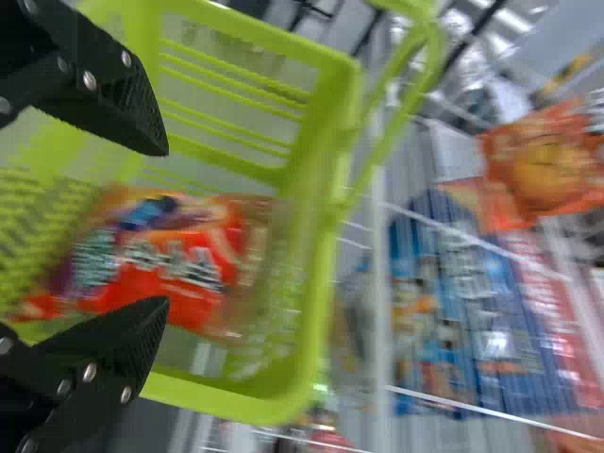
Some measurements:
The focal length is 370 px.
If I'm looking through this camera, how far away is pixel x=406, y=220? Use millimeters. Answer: 482 millimeters
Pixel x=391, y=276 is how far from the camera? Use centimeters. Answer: 47.5 centimeters
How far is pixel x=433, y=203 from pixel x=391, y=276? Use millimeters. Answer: 106 millimeters
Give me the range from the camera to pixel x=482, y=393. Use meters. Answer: 0.365 meters
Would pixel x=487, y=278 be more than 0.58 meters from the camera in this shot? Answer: No
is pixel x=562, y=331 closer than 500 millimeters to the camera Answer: Yes
